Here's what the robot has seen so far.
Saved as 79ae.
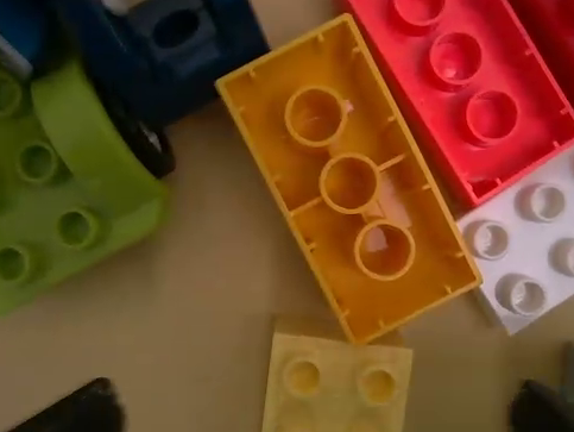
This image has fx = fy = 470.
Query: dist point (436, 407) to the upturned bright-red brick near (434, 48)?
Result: About 9 cm apart.
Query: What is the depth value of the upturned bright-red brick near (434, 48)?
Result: The upturned bright-red brick near (434, 48) sits about 11 cm away.
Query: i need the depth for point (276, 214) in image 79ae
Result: It's about 12 cm away.
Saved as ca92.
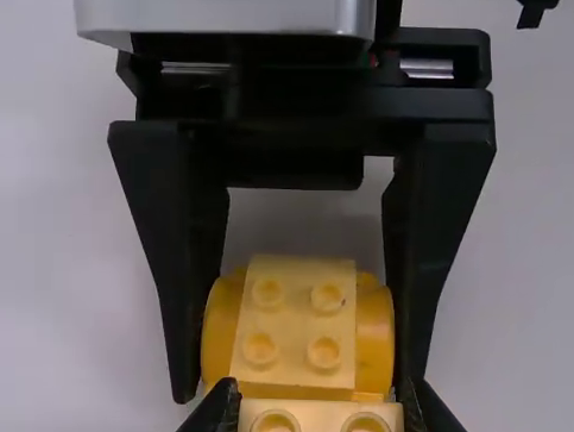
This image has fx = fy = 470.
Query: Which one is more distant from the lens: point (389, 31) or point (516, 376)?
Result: Point (516, 376).
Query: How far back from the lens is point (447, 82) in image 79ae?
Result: I'd say 11 cm.
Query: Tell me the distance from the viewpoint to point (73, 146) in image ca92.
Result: 23 cm, roughly.
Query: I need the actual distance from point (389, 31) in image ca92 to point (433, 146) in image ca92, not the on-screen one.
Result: About 3 cm apart.
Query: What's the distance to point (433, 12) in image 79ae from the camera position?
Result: I'd say 12 cm.
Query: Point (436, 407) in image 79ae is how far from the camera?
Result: It's roughly 12 cm from the lens.
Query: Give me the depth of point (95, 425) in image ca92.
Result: It's roughly 15 cm from the lens.
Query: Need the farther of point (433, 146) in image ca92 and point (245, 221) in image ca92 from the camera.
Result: Farther: point (245, 221) in image ca92
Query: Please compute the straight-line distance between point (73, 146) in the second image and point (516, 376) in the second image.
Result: About 22 cm, straight-line.
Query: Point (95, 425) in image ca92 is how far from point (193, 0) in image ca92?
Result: Roughly 13 cm in a straight line.
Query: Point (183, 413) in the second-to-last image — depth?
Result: 13 cm.
